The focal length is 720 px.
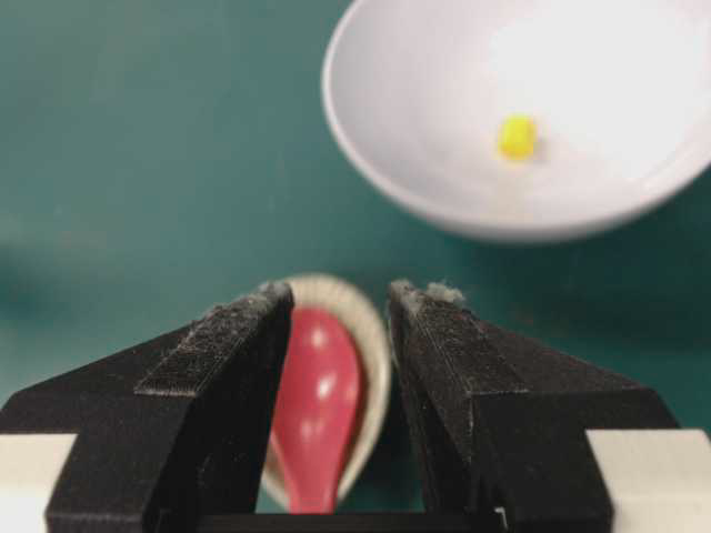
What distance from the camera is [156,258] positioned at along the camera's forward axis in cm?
33.3

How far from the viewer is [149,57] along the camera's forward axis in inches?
15.95

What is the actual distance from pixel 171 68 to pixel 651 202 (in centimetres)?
27.3

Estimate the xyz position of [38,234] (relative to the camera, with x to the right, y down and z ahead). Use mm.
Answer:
(-153, -21, 354)

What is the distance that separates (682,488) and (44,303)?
0.310 meters

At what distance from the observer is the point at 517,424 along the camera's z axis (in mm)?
86

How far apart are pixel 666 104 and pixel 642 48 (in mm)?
29

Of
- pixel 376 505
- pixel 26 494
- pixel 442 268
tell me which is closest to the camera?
pixel 26 494

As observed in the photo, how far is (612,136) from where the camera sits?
11.94 inches

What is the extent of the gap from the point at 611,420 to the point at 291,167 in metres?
0.274

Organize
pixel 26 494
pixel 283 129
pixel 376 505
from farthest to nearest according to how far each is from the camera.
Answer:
pixel 283 129 → pixel 376 505 → pixel 26 494

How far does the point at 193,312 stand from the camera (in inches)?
12.36

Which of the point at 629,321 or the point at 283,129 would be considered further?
the point at 283,129

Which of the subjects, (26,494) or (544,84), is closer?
(26,494)

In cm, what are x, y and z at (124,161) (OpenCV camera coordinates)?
(-11.5, -5.9, 36.7)

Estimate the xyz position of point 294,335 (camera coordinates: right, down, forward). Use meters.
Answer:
(-0.021, 0.022, 0.274)

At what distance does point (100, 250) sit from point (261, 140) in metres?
0.094

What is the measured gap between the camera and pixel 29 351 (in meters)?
0.320

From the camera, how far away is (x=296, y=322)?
0.903 ft

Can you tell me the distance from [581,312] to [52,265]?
24.0cm

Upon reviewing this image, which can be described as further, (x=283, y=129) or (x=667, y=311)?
(x=283, y=129)

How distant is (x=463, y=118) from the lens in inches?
12.62

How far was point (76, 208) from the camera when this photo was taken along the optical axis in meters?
0.358
